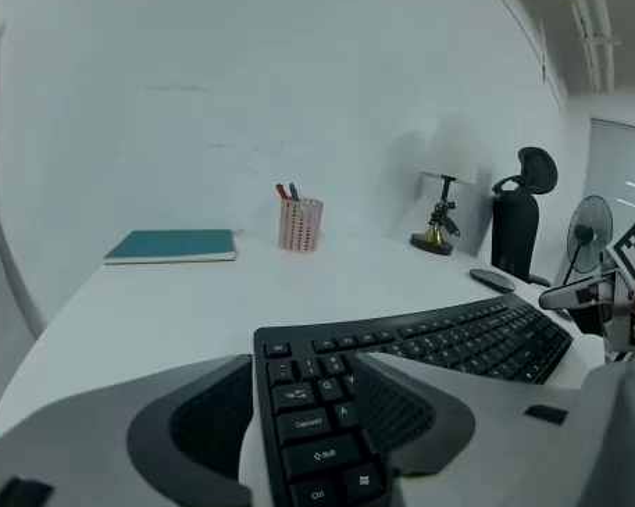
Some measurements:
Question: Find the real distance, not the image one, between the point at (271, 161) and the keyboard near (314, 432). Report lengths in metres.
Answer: Approximately 0.460 m.

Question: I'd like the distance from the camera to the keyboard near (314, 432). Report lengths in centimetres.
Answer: 9.4 cm.

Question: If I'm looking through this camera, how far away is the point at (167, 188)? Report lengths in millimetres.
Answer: 360 mm or so.

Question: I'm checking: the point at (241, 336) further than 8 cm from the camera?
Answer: Yes.

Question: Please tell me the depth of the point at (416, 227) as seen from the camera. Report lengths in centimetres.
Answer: 67.9 cm from the camera.

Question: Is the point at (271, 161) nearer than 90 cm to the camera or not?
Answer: Yes.

